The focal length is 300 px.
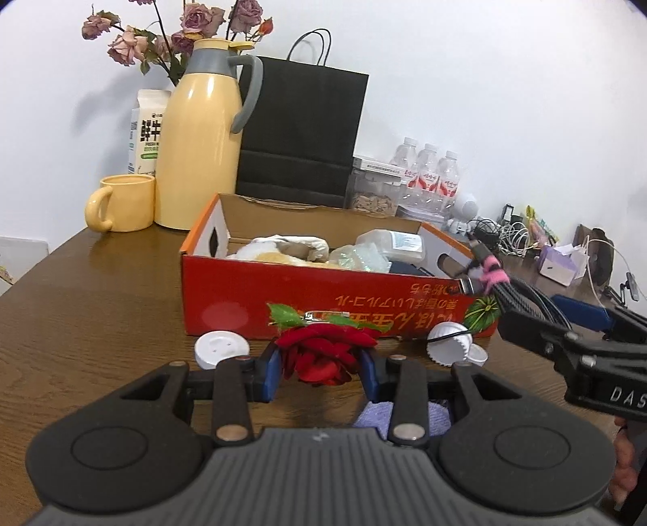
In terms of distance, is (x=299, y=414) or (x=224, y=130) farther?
(x=224, y=130)

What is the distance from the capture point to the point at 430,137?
2.308ft

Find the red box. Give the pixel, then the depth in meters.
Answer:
(324, 299), 0.232 meters

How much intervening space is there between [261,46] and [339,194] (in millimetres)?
401

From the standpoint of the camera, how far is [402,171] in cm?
57.5

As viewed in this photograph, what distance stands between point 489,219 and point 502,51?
1.782 ft

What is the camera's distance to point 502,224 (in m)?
0.804

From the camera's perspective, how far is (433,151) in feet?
2.295

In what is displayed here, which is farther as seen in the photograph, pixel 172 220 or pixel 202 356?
pixel 172 220

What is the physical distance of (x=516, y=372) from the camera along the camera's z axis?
0.253 meters

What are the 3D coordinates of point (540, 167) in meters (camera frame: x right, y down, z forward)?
(0.743, -0.349, 0.787)

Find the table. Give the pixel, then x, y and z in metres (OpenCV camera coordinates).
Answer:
(81,324), at (-0.209, 0.047, 0.198)

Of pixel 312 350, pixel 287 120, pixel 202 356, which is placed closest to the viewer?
pixel 312 350

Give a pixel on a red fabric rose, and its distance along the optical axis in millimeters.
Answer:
(324, 352), 130 millimeters

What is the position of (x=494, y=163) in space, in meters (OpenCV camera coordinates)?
(0.519, -0.322, 0.761)

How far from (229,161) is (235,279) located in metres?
0.301

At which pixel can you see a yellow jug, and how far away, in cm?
(198,141), 39.1 cm

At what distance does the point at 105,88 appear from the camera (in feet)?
1.629

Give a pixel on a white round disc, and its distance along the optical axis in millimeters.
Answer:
(221,348), 209 millimeters

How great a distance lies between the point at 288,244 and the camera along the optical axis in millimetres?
338

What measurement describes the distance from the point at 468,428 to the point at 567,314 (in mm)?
209

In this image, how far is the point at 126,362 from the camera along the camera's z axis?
0.594 ft
